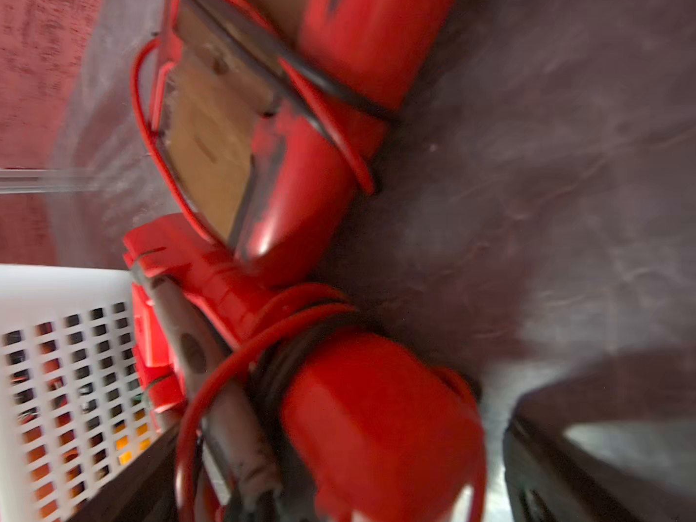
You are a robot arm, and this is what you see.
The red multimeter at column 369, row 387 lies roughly 1.1 in from the fingertips.
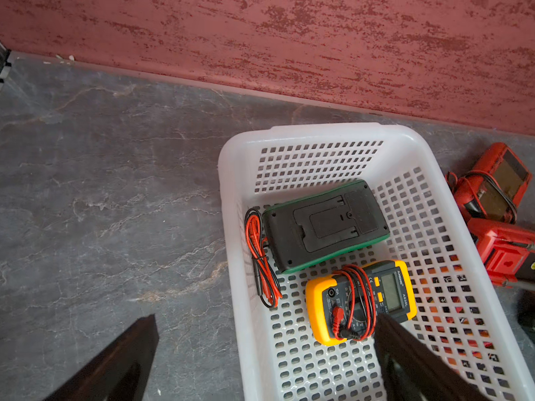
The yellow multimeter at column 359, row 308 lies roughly 7.7 in from the fingertips.
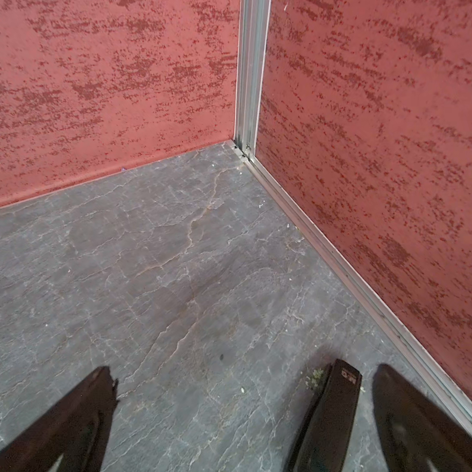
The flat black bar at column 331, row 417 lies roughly 6.8 in from the fingertips.
